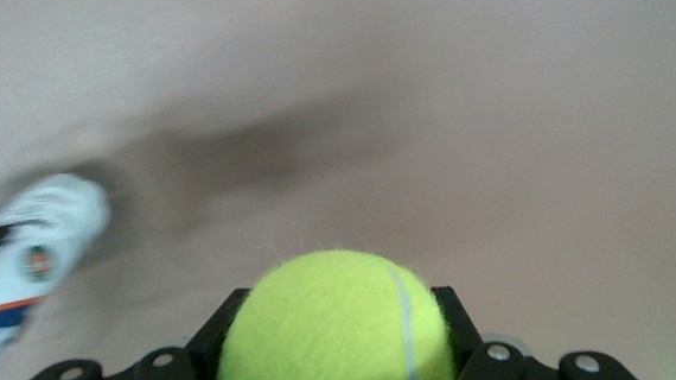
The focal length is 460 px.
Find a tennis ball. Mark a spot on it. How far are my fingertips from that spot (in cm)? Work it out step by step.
Where the fingertips would meet: at (343, 303), depth ≈ 16.4 cm
Tennis ball: at (333, 335), depth ≈ 11.0 cm
Forward = object depth - fingertip depth = 11.0 - 16.4 = -5.4 cm
Right of the fingertips ≈ 0.1 cm
Down from the fingertips ≈ -1.2 cm
Distance = √(forward² + right² + down²) = √((-5.4)² + 0.1² + (-1.2)²) = 5.5 cm
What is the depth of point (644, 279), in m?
0.503
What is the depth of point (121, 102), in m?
0.473
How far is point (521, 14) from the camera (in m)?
0.404
